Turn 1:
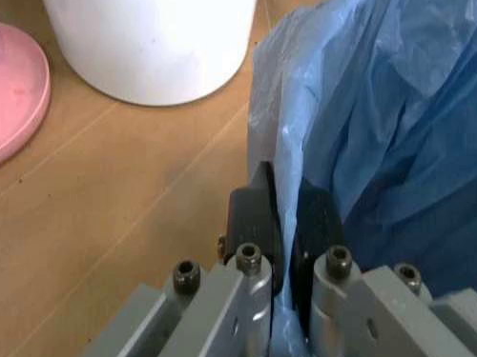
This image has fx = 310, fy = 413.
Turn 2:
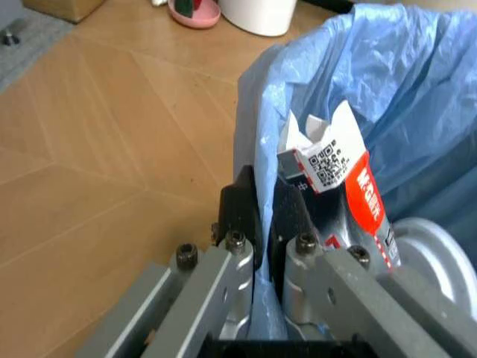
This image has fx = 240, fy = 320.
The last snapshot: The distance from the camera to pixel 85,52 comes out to 71.0 cm.
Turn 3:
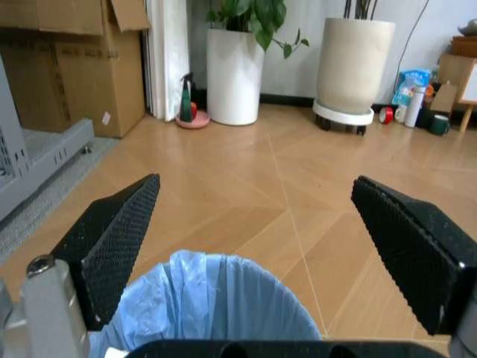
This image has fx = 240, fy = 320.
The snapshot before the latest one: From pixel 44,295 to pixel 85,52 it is 55.8 cm.
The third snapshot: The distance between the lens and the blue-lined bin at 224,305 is 33.0 cm.
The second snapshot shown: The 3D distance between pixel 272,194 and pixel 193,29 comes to 94.4 cm.
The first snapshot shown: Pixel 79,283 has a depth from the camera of 36.5 cm.
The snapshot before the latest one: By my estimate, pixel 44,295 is 37.8 cm from the camera.
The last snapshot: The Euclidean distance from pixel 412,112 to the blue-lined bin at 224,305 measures 199.8 cm.
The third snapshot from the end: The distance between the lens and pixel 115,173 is 43.3 cm.
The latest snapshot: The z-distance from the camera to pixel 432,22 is 180.6 cm.
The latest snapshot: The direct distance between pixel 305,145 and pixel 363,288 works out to 81.7 cm.
